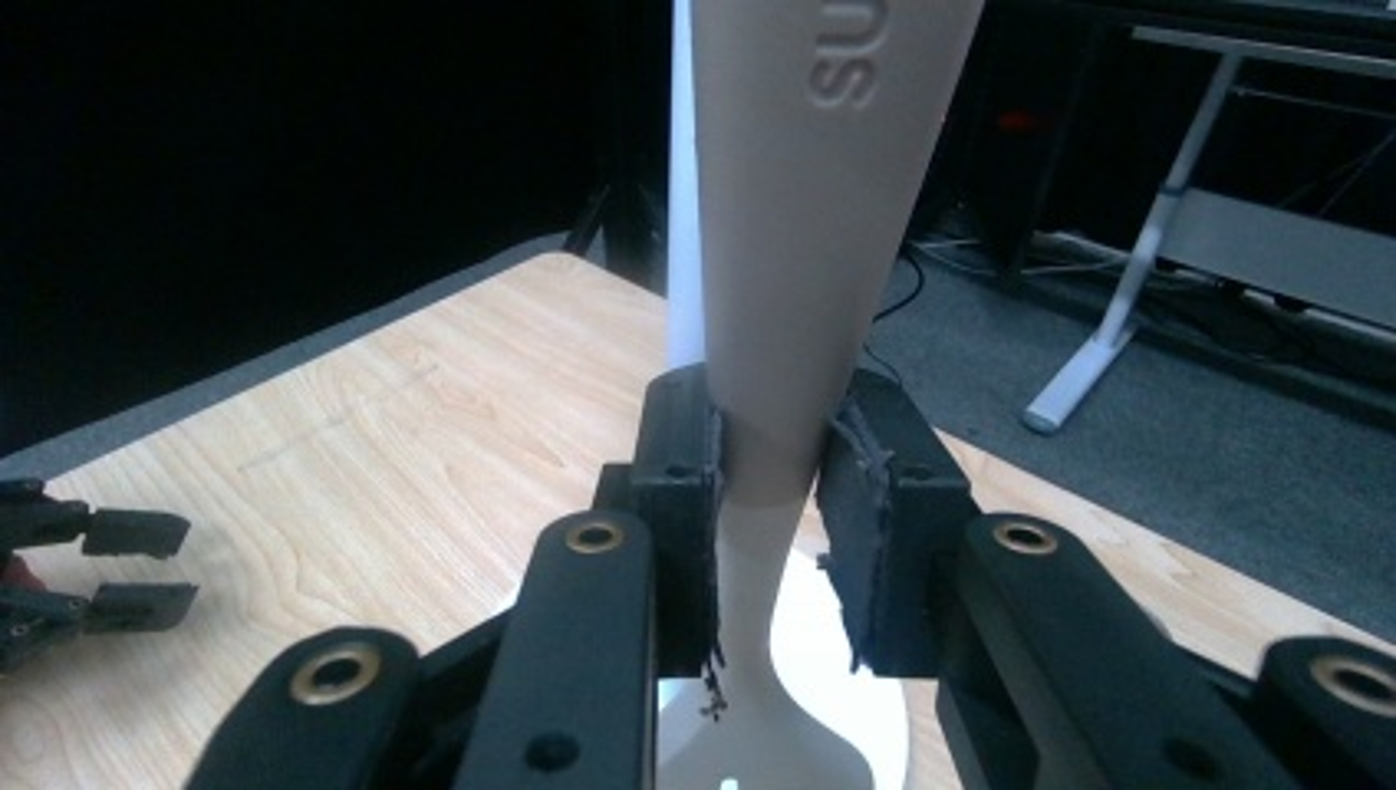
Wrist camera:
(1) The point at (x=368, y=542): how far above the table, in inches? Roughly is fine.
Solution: It's 0 inches up.
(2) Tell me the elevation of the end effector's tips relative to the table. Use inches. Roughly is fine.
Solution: I'd estimate 10 inches.
